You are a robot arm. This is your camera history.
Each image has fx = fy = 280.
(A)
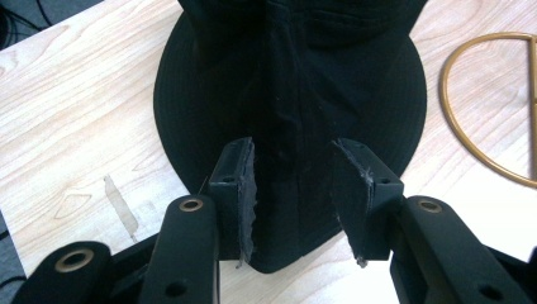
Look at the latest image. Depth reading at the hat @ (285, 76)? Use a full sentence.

The camera sees the hat @ (285, 76) at a depth of 12.8 cm.

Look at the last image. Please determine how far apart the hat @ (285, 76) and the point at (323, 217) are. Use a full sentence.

In the real scene, the hat @ (285, 76) and the point at (323, 217) are separated by 10.3 cm, point to point.

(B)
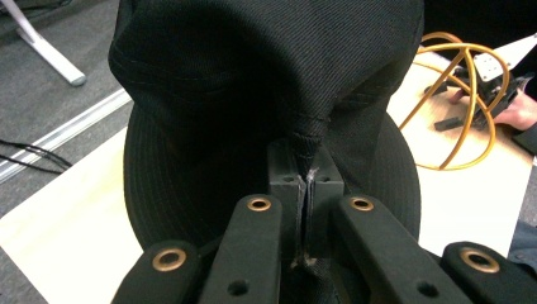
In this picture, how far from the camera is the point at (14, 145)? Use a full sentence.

Seen from the camera, the point at (14, 145) lies at a depth of 108.6 cm.

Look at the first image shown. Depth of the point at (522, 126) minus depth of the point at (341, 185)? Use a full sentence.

The point at (522, 126) is more remote from the camera than the point at (341, 185) by 13.6 cm.

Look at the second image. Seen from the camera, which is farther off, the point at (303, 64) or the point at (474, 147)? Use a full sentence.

For the point at (303, 64) versus the point at (474, 147), the deeper object is the point at (474, 147).

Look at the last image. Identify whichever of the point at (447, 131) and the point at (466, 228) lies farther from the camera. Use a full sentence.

Measured from the camera, the farther of the point at (447, 131) and the point at (466, 228) is the point at (447, 131).

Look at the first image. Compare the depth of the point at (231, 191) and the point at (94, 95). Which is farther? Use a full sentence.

Of the two, the point at (231, 191) and the point at (94, 95), the farther is the point at (94, 95).

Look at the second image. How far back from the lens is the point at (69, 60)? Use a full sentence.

The camera is separated from the point at (69, 60) by 133.4 cm.

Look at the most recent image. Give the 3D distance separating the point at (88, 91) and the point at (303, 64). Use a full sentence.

Measured point to point, the point at (88, 91) and the point at (303, 64) are 145.9 cm apart.

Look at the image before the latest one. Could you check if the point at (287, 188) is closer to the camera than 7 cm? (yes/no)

no

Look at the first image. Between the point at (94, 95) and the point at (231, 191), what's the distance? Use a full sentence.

The actual distance between the point at (94, 95) and the point at (231, 191) is close to 24.7 cm.

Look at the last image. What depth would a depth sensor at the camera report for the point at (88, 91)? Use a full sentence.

The range from the camera to the point at (88, 91) is 124.6 cm.

